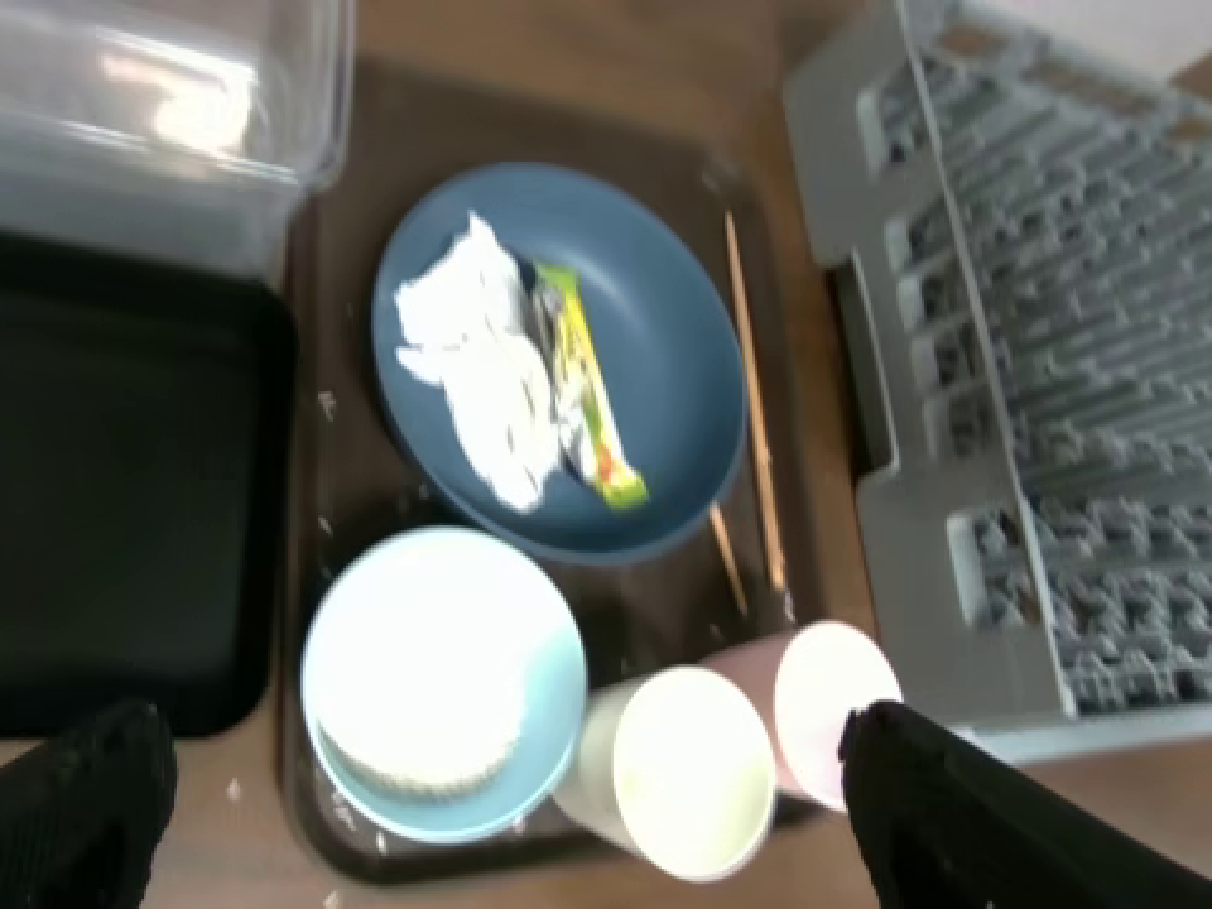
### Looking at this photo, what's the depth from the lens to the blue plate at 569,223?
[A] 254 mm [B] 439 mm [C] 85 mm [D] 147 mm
B

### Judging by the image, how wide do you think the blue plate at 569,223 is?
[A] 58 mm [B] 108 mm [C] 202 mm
C

